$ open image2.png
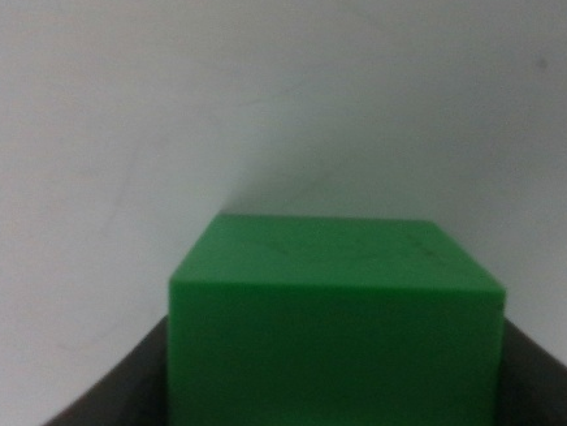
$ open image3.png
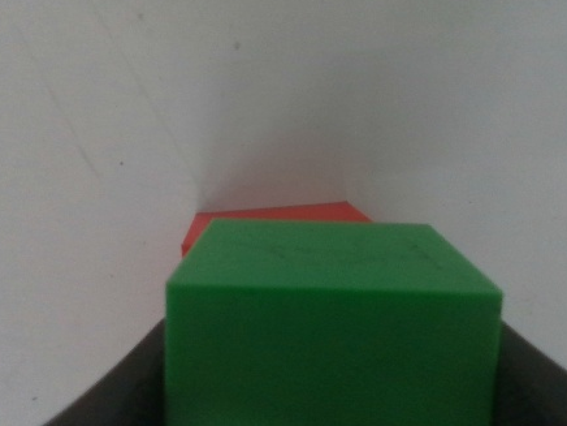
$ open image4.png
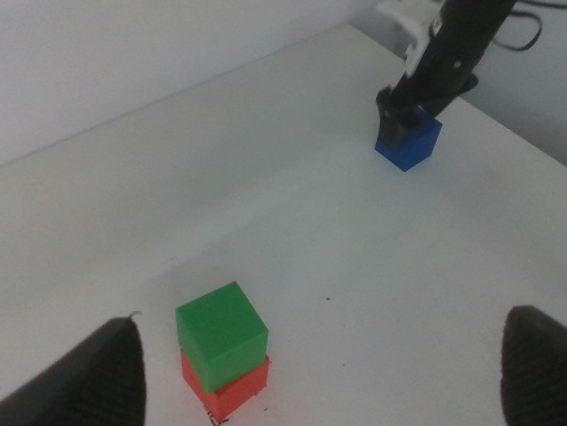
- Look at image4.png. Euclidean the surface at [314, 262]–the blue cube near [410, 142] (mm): 179
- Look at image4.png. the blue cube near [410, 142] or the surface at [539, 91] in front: blue cube near [410, 142]
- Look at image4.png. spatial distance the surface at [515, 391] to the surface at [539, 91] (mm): 849
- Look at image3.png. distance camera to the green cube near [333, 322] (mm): 97
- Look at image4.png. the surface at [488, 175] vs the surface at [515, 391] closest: surface at [515, 391]
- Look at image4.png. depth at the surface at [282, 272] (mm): 595
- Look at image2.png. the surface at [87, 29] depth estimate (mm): 128
